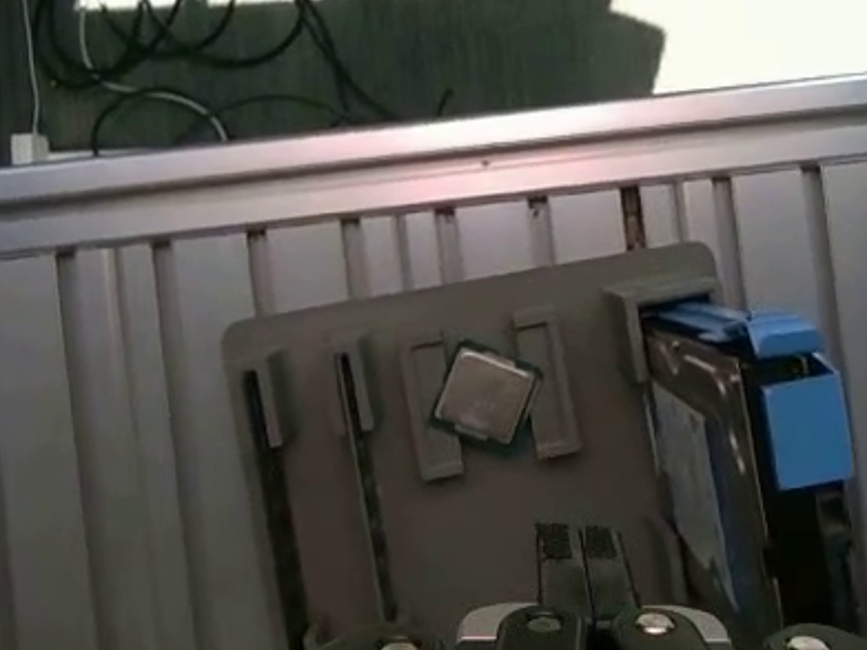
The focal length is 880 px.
Q1. How far is the processor chip from where the picture was taken in m?
A1. 0.353 m

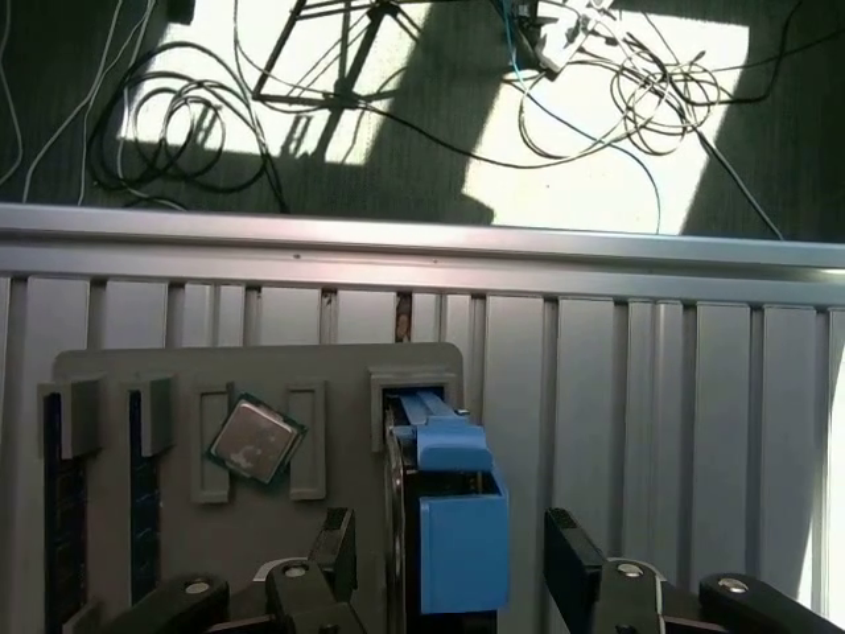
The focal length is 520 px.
Q2. How far is the processor chip from where the picture was taken in m?
A2. 0.253 m

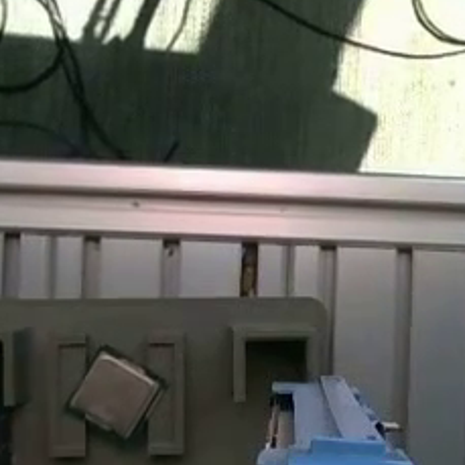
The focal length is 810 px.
Q3. How far is the small chip from where the picture was taken in m?
A3. 0.386 m

